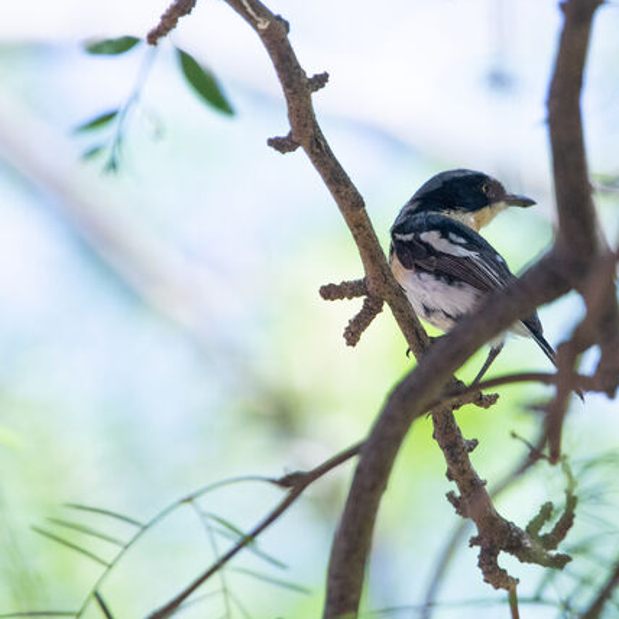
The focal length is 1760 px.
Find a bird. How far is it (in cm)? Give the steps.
Position in the image: (454, 253)
Edges: (434, 175), (483, 375)
Span in the image = sqrt((483 - 434)**2 + (375 - 175)**2) = 206 px
True span ~ 5.1 cm
Distance from the camera = focal length * true span / span in the image = 1760 * 5.1 / 206 = 43.6 cm
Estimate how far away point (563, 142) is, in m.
0.235
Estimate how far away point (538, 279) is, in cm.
23.5
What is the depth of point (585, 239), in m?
0.235
